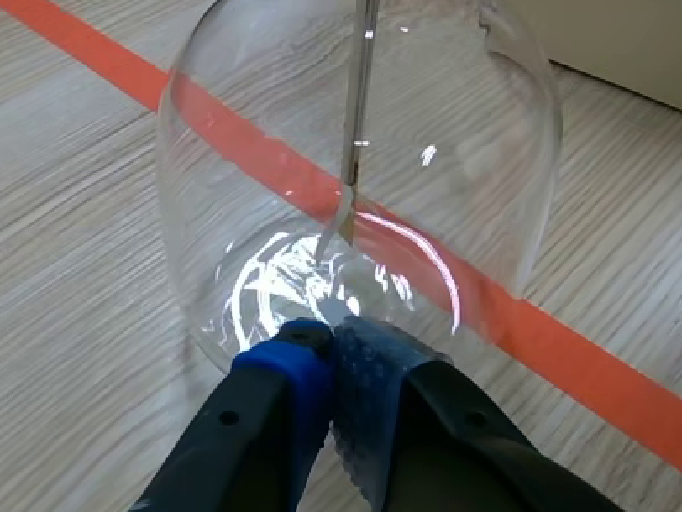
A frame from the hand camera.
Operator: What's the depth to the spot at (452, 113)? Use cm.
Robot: 12.9 cm
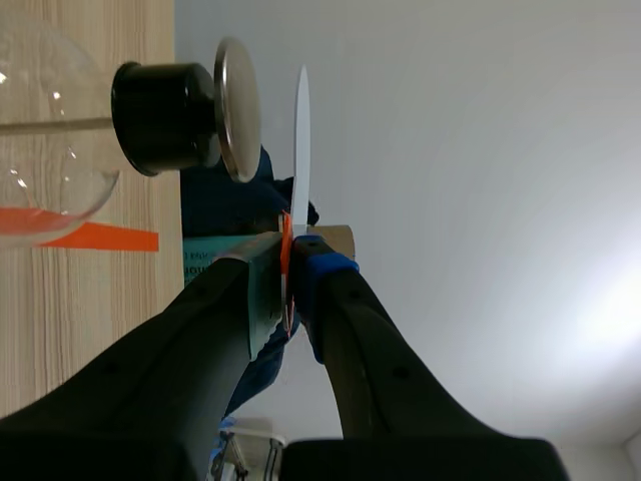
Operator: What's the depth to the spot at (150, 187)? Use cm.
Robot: 38.4 cm
